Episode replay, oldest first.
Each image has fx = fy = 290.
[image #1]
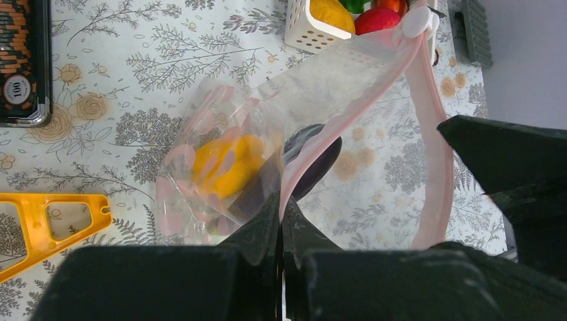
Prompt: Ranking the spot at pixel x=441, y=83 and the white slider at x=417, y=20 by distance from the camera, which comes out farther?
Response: spot at pixel x=441, y=83

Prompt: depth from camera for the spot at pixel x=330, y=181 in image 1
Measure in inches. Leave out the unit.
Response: 16.8

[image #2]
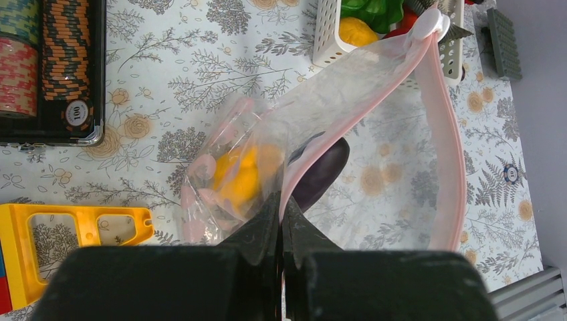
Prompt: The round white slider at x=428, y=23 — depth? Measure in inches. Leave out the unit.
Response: 5.6

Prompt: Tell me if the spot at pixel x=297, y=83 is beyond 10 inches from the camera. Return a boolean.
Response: True

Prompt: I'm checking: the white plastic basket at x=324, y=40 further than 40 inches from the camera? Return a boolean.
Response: False

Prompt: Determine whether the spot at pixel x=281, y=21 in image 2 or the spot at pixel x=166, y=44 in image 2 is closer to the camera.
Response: spot at pixel x=166, y=44 in image 2

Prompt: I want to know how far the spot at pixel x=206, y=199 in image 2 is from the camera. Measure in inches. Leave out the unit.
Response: 13.1

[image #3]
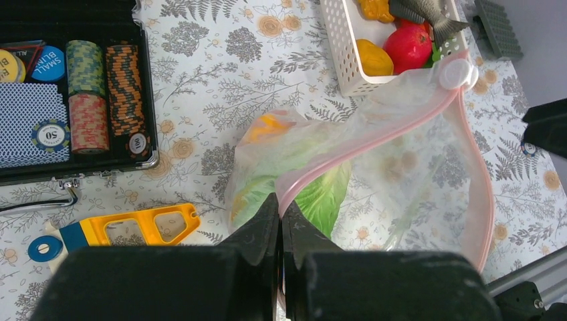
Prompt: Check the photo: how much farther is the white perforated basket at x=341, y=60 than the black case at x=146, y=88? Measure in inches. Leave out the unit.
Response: 3.2

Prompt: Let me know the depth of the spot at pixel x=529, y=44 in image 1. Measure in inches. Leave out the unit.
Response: 21.3

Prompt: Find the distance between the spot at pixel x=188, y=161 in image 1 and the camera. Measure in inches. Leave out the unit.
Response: 13.1

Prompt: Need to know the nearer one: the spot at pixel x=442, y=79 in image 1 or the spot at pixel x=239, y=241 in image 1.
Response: spot at pixel x=239, y=241 in image 1

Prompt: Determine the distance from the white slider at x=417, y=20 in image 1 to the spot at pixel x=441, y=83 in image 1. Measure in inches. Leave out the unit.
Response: 17.9

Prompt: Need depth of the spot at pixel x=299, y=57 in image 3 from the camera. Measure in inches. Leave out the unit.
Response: 19.0

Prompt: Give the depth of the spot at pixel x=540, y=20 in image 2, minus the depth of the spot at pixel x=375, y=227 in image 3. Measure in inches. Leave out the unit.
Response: 3.6

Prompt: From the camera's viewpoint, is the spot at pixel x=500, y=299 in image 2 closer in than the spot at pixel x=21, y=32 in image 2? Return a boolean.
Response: False

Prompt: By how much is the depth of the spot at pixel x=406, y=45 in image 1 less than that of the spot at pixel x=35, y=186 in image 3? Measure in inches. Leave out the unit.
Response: 8.0

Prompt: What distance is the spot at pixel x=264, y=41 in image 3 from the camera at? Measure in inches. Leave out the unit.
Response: 18.5

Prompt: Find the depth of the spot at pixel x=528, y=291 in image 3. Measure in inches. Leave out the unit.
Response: 19.5

